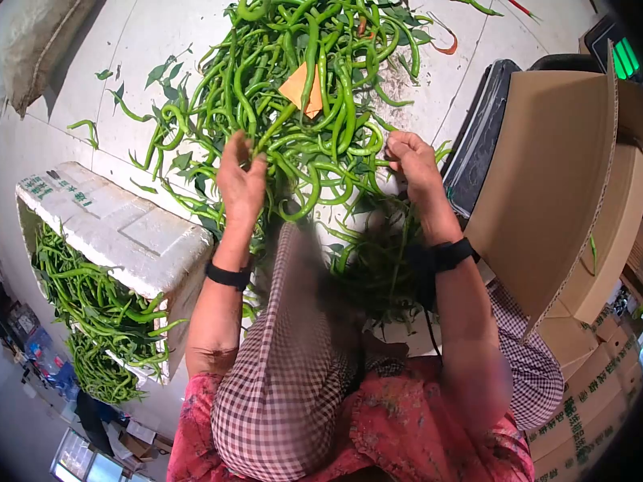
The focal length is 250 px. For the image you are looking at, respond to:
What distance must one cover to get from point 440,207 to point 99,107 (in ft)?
2.629

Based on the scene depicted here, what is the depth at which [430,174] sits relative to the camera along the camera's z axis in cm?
30.6

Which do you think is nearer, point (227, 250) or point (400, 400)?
point (400, 400)

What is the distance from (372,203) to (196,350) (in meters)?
0.418

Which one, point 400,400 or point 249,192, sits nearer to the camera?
point 400,400

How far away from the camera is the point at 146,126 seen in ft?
1.354

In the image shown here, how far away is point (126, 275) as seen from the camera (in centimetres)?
31.7

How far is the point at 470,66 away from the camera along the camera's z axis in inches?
14.09

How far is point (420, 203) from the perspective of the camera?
0.322 meters

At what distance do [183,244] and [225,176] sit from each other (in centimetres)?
22.9

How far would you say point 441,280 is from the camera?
0.312m

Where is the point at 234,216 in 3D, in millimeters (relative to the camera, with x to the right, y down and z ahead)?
(-115, -33, 314)

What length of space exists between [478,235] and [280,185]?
389 millimetres

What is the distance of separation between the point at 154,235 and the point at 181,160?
6.81 inches

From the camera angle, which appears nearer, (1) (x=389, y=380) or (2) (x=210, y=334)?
(1) (x=389, y=380)

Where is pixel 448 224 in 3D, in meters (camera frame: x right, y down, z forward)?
(0.169, -0.020, 0.296)

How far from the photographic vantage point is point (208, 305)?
1.019ft

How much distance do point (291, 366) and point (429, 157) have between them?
0.314 metres

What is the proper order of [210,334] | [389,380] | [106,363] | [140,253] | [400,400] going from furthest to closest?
[106,363] → [140,253] → [210,334] → [389,380] → [400,400]

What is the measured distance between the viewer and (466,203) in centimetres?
40.8

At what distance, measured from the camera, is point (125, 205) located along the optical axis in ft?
1.440

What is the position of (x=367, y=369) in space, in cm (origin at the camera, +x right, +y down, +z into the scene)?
(7.8, 20.9, 35.7)

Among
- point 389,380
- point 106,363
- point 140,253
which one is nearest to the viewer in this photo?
point 389,380
